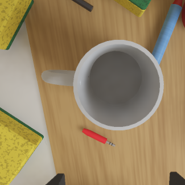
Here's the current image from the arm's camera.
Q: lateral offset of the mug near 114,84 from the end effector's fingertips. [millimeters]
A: Maybe 2 mm to the left.
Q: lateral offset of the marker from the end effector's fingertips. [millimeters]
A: Maybe 59 mm to the right.
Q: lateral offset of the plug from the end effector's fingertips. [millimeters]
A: Maybe 26 mm to the left.
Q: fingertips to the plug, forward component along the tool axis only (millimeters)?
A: Estimated 141 mm.
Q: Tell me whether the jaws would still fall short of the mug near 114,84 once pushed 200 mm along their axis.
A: No.
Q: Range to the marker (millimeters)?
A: Maybe 232 mm.
